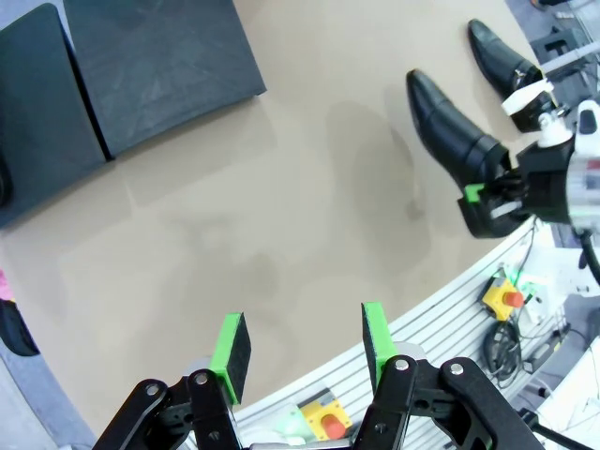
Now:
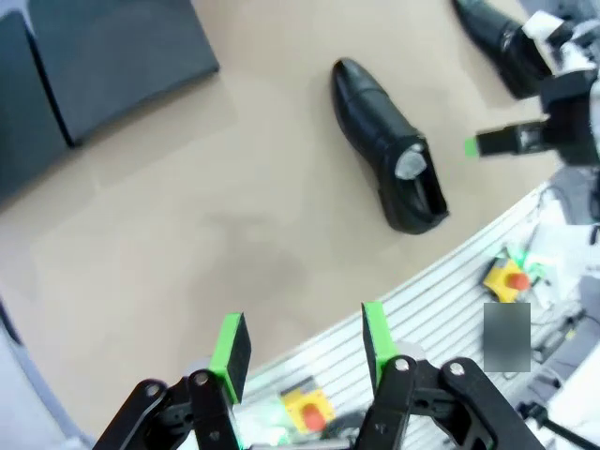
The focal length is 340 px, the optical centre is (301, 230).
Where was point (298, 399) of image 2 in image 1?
[318, 411]
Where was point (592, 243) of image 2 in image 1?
[580, 266]
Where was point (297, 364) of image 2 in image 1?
[315, 377]
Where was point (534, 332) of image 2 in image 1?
[525, 345]
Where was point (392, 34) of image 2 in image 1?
[417, 68]
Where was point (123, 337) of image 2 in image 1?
[157, 355]
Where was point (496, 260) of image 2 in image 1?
[493, 279]
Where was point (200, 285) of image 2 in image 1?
[238, 304]
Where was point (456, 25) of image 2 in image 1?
[471, 61]
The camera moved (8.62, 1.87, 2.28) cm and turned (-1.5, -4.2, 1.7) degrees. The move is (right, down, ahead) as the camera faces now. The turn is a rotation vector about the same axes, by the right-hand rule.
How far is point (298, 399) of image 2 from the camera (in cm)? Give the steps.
Match in image 1: (318, 411)
Lens distortion: too large to triangulate
Estimated depth ≈ 55.1 cm
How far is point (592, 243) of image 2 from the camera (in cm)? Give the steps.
Match in image 1: (580, 266)
Lens distortion: too large to triangulate
Estimated depth ≈ 51.1 cm
